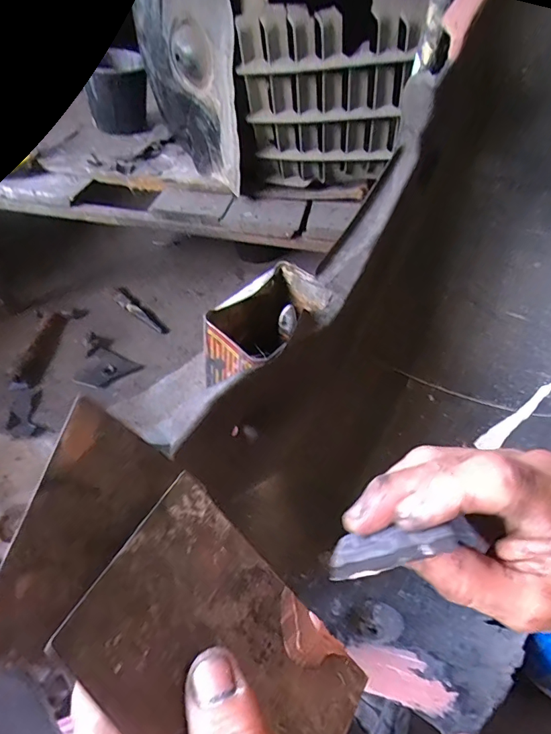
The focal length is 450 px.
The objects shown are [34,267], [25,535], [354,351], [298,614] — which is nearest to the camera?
[25,535]

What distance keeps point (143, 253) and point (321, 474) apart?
662mm

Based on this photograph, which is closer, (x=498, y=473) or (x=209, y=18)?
(x=498, y=473)

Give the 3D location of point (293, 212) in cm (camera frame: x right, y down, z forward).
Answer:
(2.6, -22.0, 64.5)

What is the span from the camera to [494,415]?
678mm

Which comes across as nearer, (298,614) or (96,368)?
(298,614)

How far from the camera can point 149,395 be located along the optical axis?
721 millimetres

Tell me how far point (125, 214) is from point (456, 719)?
677 mm

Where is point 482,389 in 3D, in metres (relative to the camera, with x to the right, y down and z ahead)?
(0.318, 0.036, 0.699)

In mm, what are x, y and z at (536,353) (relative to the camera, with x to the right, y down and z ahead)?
(394, -20, 688)

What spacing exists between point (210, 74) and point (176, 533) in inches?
21.96

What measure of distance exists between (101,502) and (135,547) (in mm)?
39

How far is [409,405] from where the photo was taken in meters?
0.703

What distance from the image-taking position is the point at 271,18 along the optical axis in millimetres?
485

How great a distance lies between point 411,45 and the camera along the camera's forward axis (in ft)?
1.580

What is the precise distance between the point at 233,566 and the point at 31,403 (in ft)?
2.058

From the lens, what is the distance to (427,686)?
0.362 meters

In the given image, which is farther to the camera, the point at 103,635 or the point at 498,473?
the point at 498,473

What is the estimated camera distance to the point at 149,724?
13.5 cm

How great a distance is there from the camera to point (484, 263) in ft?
2.345

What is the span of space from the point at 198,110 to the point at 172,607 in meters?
0.619

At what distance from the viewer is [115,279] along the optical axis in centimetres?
101.6

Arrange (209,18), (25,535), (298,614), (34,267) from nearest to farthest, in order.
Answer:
(25,535)
(298,614)
(209,18)
(34,267)
